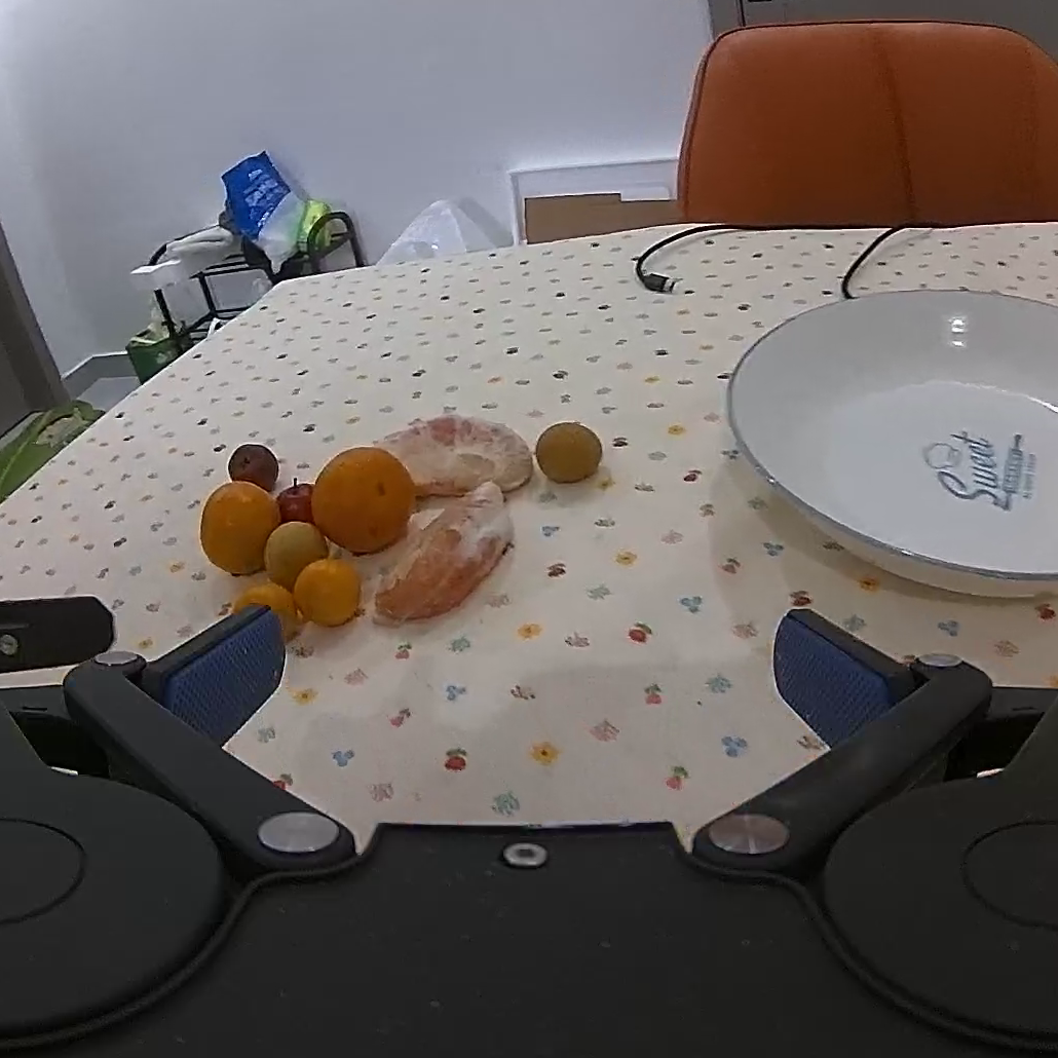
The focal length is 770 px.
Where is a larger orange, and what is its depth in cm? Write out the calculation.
Pixel: (363, 494)
Opposite edges: (335, 543), (392, 456)
Apparent span = √((392 − 335)² + (543 − 456)²) = 104 px
Actual span ≈ 4.2 cm
Distance from the camera = focal length × actual span / apparent span = 770 × 4.2 / 104 = 31.1 cm
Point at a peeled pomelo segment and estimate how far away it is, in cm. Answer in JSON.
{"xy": [449, 452], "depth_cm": 33.4}
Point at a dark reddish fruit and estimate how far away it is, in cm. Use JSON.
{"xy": [255, 461], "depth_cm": 35.4}
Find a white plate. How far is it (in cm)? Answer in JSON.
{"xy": [985, 443], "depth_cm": 27.9}
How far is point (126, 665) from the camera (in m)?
0.088
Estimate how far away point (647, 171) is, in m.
1.662
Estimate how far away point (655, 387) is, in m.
0.374
